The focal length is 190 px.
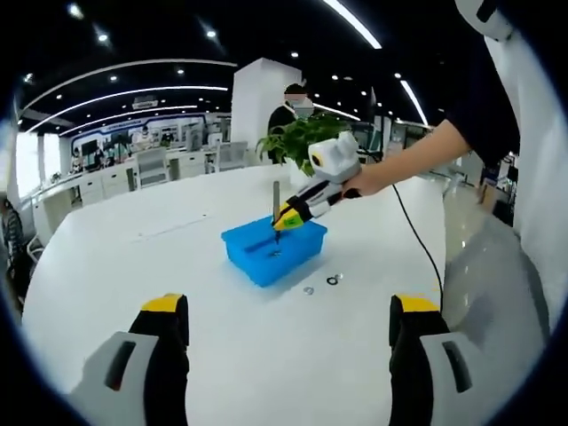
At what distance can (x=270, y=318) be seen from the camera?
220 mm

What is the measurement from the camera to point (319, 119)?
71.2 centimetres

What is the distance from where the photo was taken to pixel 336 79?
3.54m

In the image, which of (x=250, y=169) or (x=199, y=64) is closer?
(x=250, y=169)

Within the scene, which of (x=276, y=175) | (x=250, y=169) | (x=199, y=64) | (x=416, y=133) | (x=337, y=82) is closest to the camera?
(x=276, y=175)

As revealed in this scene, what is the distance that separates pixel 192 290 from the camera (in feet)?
0.82

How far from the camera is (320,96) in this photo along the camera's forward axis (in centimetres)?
456.8

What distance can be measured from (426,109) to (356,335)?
6.23 m

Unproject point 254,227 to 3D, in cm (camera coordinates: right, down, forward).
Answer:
(-6.7, 2.8, 37.1)

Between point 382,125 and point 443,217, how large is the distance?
1.55 meters

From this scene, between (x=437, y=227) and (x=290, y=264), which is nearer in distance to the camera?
(x=290, y=264)

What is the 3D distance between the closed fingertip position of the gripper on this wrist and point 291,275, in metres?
0.19

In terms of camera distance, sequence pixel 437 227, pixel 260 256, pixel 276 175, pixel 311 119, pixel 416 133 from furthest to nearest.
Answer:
pixel 416 133, pixel 276 175, pixel 311 119, pixel 437 227, pixel 260 256

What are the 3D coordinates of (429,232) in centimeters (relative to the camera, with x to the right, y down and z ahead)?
(42.3, 5.8, 43.9)

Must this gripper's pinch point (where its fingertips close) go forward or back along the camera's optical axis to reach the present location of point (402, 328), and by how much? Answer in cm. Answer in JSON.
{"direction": "back", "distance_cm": 5.1}

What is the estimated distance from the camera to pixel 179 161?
2.26 metres

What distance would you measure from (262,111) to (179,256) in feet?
10.89

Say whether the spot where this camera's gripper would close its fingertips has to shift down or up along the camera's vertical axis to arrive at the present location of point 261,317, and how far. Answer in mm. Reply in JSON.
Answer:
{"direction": "down", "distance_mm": 80}

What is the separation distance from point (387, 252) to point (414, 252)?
75mm

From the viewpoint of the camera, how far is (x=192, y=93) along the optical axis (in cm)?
432.5

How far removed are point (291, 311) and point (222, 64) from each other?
14.245ft

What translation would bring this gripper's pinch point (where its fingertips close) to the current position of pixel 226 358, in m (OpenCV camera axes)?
(-0.073, 0.107, 0.041)

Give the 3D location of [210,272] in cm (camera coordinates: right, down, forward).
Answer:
(-13.4, 10.3, 29.4)

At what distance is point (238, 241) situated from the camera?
34.8 centimetres

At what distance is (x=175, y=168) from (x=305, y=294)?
2748 millimetres

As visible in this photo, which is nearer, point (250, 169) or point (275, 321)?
point (275, 321)

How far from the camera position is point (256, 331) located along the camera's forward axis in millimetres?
199
